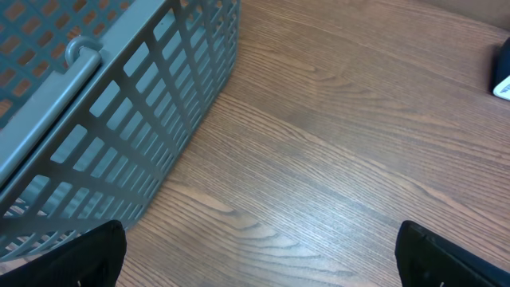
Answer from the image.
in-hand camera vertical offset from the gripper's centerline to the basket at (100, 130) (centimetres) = up: 0.2
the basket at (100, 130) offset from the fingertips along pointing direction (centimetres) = 9.4
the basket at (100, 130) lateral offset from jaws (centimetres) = left: 10.8
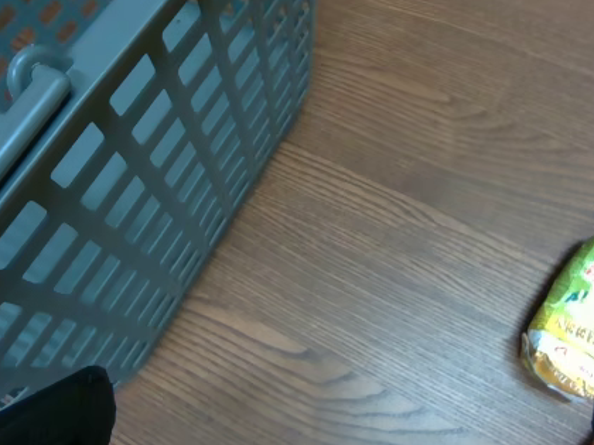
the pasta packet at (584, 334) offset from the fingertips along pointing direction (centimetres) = 20.5
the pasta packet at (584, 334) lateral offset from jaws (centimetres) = right: 18.1
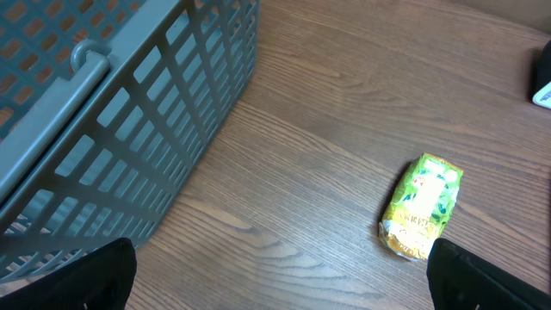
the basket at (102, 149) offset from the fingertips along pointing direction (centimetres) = 9.2
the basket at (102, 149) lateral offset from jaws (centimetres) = left: 11.2
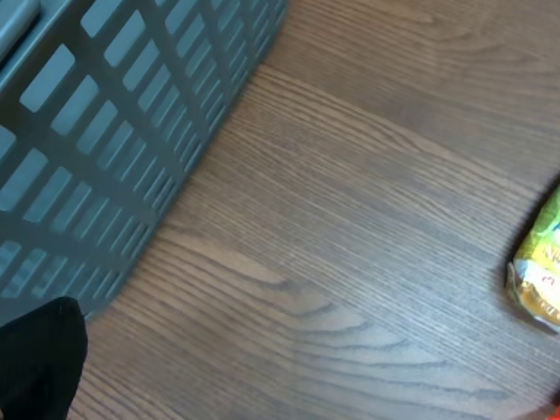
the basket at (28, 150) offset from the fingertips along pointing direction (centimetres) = 9.6
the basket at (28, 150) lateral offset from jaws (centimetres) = left: 11.6
